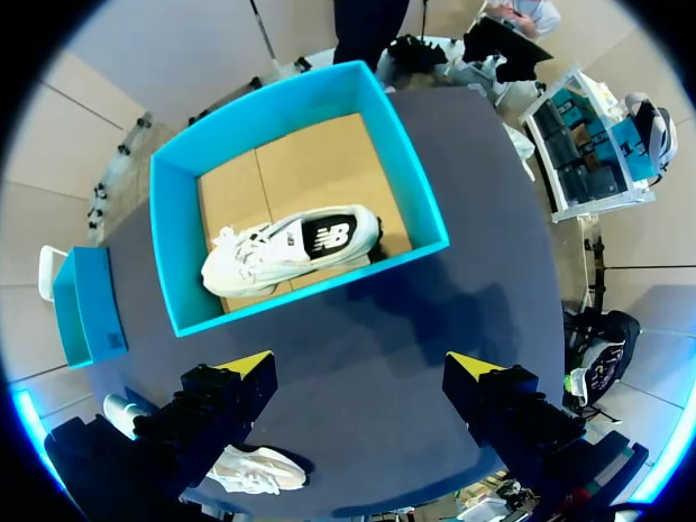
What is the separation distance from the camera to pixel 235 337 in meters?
0.390

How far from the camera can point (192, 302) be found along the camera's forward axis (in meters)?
0.307

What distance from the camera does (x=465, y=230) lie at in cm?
38.2

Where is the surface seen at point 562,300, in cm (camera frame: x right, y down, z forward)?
(148.3, 25.6, 111.4)

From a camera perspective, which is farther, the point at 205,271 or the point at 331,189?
the point at 331,189

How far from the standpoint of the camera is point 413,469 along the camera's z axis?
36.3 centimetres

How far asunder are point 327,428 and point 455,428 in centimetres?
26.7

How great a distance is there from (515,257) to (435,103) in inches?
14.12

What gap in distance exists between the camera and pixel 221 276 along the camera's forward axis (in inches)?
12.42

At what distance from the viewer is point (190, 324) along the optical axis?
11.21 inches

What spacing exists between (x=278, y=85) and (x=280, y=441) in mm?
645

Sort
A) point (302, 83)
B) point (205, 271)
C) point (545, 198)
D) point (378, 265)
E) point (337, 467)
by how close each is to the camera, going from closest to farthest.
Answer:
point (378, 265) → point (302, 83) → point (205, 271) → point (337, 467) → point (545, 198)

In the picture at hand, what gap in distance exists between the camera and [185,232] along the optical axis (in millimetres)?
337

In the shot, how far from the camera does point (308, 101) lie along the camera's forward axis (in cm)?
32.2

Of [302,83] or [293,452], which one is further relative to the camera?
[293,452]

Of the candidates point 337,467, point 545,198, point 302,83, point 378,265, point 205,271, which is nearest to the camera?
point 378,265

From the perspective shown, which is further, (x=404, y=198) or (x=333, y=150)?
(x=333, y=150)

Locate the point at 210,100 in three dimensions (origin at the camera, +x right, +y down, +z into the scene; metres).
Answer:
(-0.928, -1.072, 1.103)

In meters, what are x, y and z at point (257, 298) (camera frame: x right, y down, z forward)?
(-0.156, 0.063, 0.384)

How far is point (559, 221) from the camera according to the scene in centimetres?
113.0

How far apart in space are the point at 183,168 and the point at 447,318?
561 mm

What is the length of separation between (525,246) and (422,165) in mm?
263

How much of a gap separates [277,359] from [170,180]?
14.81 inches
